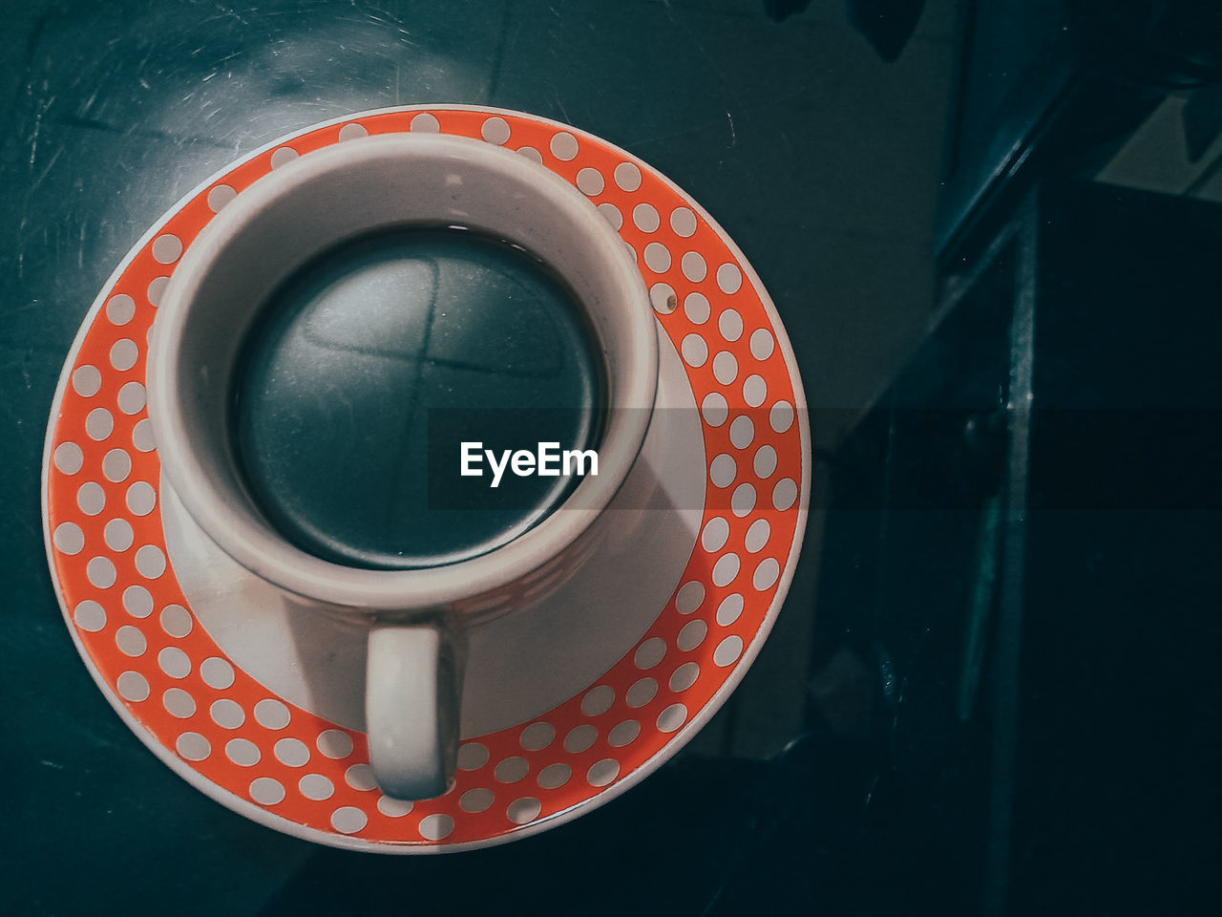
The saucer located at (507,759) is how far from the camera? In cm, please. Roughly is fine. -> 21 centimetres
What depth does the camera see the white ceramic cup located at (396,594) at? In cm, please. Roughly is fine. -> 16 centimetres
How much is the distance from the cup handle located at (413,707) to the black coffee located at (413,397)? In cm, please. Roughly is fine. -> 7 centimetres
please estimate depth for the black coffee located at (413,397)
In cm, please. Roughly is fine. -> 20 centimetres
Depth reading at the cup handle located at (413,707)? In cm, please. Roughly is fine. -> 16 centimetres
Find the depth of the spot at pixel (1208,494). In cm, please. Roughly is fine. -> 26 centimetres
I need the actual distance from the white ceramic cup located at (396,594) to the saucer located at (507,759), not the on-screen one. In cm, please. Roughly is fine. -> 7 centimetres
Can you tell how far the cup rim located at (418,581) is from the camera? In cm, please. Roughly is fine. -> 16 centimetres
